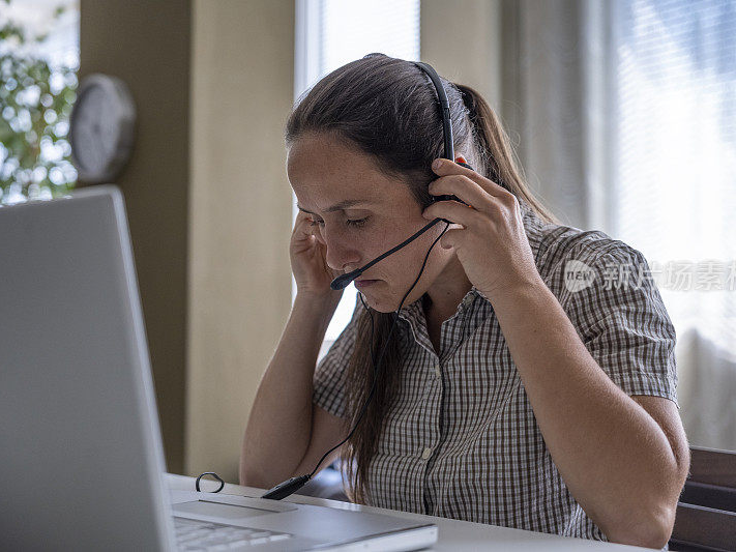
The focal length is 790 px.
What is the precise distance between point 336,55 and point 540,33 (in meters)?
0.79

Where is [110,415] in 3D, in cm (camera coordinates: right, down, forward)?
(-15, 8, 45)

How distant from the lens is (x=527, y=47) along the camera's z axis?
6.96 ft

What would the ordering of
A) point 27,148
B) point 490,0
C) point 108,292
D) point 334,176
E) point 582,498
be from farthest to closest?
point 27,148, point 490,0, point 334,176, point 582,498, point 108,292

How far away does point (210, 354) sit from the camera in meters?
2.38

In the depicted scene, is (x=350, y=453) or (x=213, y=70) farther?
(x=213, y=70)

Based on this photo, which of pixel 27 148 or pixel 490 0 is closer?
pixel 490 0

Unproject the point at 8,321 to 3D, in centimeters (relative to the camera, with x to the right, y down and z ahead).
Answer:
(-22, 3, 49)

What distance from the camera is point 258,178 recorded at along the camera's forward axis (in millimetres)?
2515

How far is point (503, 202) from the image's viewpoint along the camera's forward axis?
0.95 m

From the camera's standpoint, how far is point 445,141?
1.07 meters

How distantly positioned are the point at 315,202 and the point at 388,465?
0.38 m

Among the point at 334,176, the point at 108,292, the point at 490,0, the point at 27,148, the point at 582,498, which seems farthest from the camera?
the point at 27,148

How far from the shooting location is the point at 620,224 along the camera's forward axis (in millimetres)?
1967

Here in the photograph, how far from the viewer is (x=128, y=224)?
2526 millimetres

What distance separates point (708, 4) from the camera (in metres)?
1.83

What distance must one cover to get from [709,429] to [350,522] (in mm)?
1399

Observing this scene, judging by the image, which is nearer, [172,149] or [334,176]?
[334,176]

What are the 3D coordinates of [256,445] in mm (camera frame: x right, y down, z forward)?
(-183, 277, 1292)

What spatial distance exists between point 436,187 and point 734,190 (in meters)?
1.10

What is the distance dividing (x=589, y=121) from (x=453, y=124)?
100cm

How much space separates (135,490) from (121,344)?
9 cm

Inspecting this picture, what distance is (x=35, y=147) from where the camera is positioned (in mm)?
3472
